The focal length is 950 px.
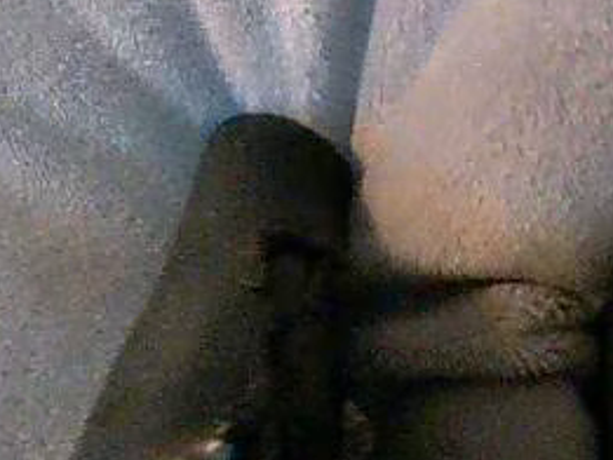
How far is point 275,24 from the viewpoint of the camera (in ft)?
0.271

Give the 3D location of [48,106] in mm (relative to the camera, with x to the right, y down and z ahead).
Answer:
(-25, -12, 96)

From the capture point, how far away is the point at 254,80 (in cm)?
8.7

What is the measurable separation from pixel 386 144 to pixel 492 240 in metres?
0.012

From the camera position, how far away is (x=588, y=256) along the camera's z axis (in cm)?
7.6

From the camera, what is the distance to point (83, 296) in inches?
3.89

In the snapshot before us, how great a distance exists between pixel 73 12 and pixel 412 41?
0.113 ft

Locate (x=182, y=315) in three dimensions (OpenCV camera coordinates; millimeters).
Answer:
(-9, 6, 70)

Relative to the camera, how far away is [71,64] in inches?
3.69

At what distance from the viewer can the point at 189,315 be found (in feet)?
0.229

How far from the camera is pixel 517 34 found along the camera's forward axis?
68mm

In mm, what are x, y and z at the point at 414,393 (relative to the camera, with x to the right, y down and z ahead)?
(9, 14, 82)

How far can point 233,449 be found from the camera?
63 millimetres

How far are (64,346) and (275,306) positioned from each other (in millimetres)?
36

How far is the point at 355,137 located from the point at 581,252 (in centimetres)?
2.2

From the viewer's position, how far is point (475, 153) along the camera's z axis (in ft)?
0.245

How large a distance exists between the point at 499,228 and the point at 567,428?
0.059 ft

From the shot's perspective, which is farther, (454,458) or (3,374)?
(3,374)

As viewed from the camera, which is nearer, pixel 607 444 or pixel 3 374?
pixel 607 444

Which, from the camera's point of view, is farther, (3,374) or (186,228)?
(3,374)
